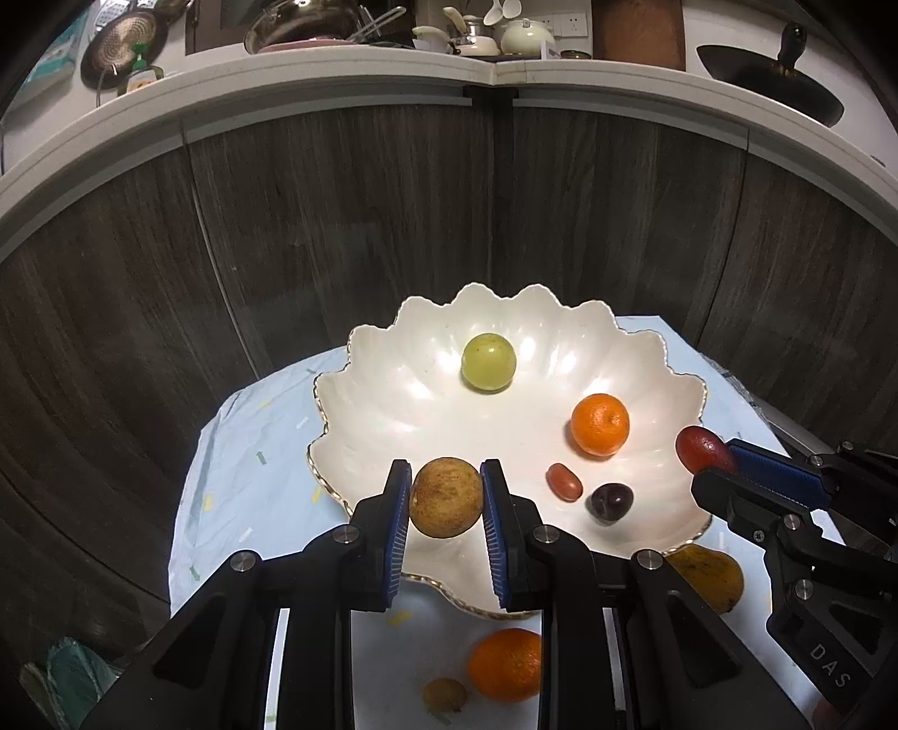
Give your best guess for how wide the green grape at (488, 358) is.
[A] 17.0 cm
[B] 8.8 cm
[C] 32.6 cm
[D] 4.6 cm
[D] 4.6 cm

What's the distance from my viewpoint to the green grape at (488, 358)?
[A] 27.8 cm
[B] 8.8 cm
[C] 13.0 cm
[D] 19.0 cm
[A] 27.8 cm

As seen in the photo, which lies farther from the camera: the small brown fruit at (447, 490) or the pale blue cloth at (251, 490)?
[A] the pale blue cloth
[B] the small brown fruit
[A] the pale blue cloth

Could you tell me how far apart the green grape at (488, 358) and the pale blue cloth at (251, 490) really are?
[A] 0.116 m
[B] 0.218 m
[B] 0.218 m

